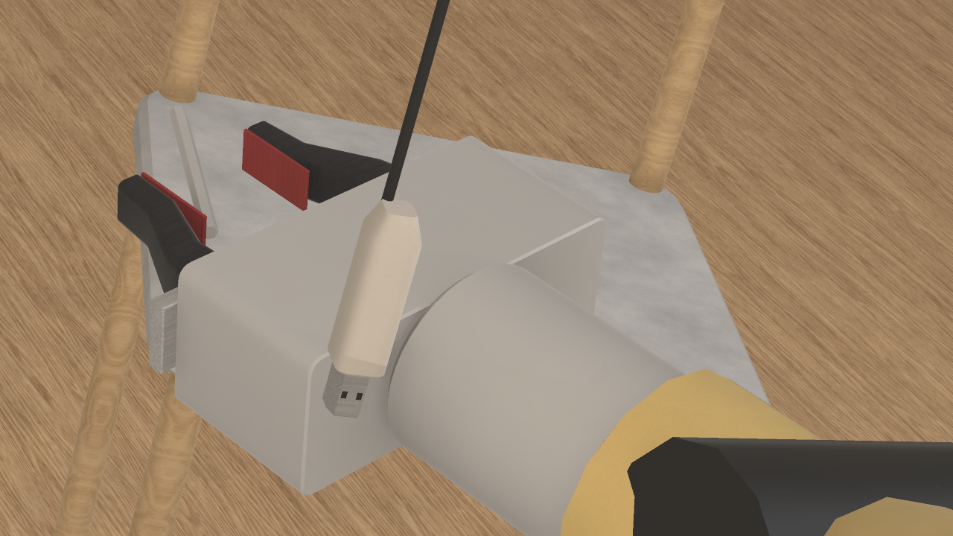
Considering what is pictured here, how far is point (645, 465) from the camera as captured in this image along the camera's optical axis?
723mm

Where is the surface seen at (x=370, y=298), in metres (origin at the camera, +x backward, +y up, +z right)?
(-0.614, -0.007, -0.023)

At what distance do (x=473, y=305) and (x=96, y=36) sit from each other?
2.703m

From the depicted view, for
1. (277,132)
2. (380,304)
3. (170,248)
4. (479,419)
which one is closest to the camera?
(380,304)

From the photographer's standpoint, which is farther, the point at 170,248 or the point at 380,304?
the point at 170,248

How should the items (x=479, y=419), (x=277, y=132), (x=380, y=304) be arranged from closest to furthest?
(x=380, y=304)
(x=479, y=419)
(x=277, y=132)

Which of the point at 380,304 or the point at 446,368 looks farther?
the point at 446,368

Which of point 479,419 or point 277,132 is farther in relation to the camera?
point 277,132

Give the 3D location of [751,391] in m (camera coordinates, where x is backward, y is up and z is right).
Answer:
(-1.975, -0.086, 0.192)

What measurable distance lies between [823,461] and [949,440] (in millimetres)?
2405

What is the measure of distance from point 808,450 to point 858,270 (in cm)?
273.4

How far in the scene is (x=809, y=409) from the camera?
3.040 metres

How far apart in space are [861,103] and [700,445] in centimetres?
329.1

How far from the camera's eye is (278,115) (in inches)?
85.95

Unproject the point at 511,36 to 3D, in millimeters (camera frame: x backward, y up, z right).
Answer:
(-3807, 311, 48)

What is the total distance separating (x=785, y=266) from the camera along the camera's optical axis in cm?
336.6

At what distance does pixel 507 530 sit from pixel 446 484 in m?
0.084

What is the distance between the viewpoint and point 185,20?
2.127 meters

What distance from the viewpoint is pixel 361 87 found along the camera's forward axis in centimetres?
350.8

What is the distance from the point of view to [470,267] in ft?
2.627

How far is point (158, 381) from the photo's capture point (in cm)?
271.6

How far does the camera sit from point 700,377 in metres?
0.751

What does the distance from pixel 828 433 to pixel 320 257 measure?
2249mm
